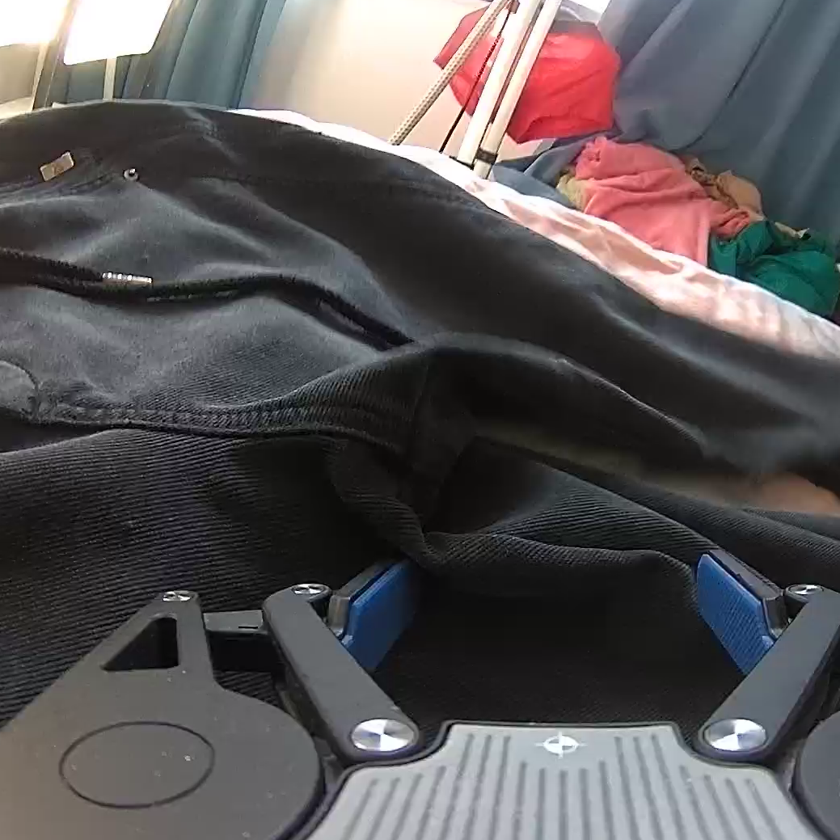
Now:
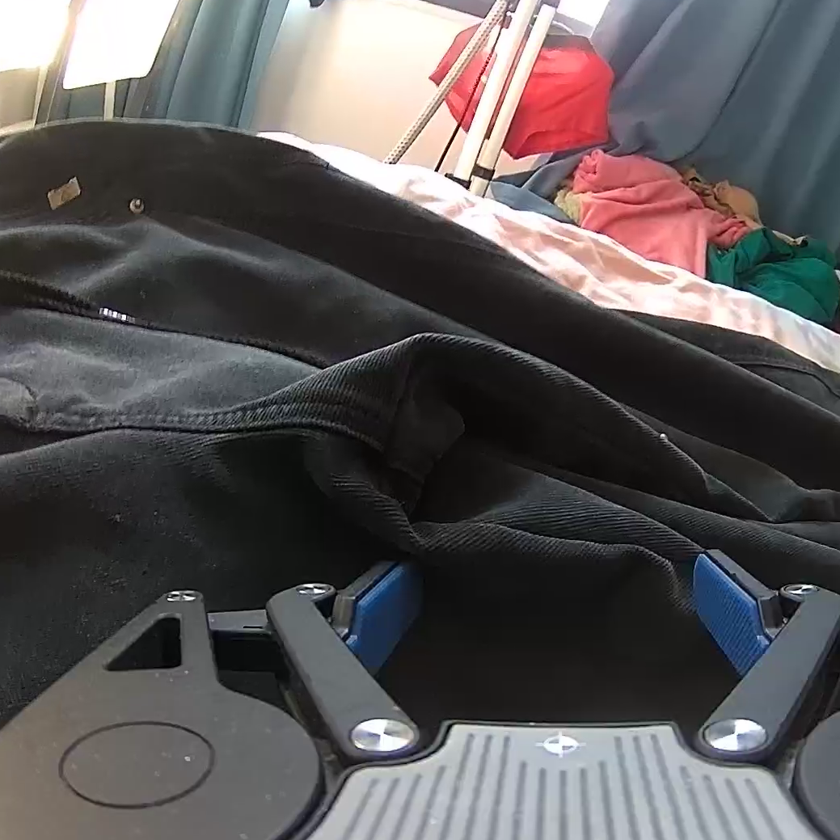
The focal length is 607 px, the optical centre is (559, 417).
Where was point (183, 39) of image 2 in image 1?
[185, 17]
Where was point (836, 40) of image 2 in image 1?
out of view
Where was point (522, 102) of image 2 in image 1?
[527, 87]
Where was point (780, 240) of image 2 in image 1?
[782, 232]
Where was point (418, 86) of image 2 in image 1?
[422, 68]
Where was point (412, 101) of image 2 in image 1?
[416, 83]
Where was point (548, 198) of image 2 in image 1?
[550, 184]
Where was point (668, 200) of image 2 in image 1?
[671, 188]
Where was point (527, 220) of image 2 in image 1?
[535, 204]
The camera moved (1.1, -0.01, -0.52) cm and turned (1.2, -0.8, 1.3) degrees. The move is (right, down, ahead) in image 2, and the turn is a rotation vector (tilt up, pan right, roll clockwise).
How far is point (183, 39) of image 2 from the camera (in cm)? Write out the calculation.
Same point in image 1: (185, 17)
Lens distortion: too large to triangulate
Depth by eye ≈ 114.2 cm
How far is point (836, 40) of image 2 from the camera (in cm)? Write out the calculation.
Same point in image 1: out of view, so can't triangulate
Depth by eye ≈ 134.4 cm
